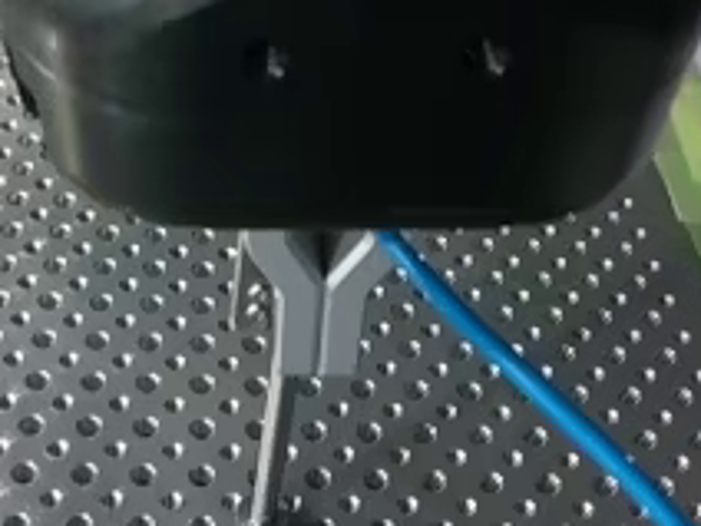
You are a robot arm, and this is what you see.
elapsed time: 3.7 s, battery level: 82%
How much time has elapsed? 3.7 s
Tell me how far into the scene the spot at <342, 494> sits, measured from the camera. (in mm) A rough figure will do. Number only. 339
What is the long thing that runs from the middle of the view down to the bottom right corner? A blue cable or tube
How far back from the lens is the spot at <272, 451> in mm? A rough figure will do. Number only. 288
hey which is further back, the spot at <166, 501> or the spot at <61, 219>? spot at <61, 219>
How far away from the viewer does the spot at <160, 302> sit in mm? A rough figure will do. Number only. 392
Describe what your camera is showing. A black gripper body with two grey fingers hangs over a metal surface covered in rows of holes, with a thin grey strip below the fingers, a blue cable or tube to the right and a bit of green at the right edge.
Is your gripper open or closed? Your gripper is closed, with its two grey fingers pressed together.
